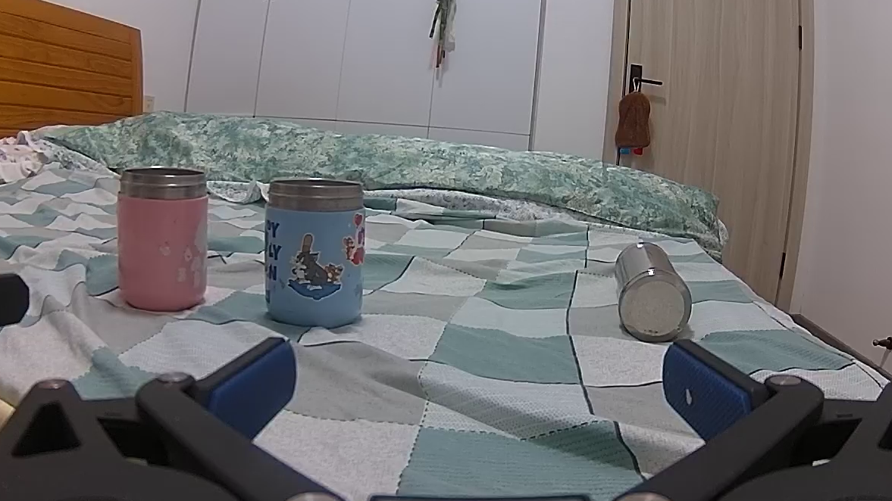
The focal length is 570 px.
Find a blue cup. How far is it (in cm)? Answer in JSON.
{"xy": [313, 219], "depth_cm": 40.9}
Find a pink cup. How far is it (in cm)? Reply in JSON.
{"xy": [161, 205], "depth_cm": 39.6}
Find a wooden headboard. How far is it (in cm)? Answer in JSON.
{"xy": [35, 48], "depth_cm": 144.8}
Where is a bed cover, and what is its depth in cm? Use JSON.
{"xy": [494, 331], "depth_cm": 45.8}
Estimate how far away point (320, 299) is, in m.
0.417
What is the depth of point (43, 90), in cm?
151.6
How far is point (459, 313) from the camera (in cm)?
50.3
